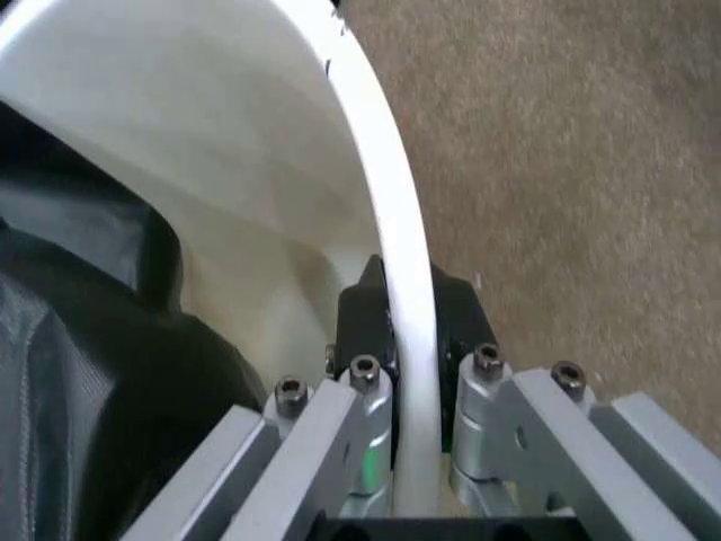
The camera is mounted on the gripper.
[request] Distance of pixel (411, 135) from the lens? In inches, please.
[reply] 14.7
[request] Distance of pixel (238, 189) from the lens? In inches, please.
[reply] 7.4
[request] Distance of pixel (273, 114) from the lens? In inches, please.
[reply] 6.1
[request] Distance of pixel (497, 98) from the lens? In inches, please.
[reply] 13.6
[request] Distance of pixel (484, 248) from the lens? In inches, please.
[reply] 12.9
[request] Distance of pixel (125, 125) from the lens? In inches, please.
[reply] 6.6
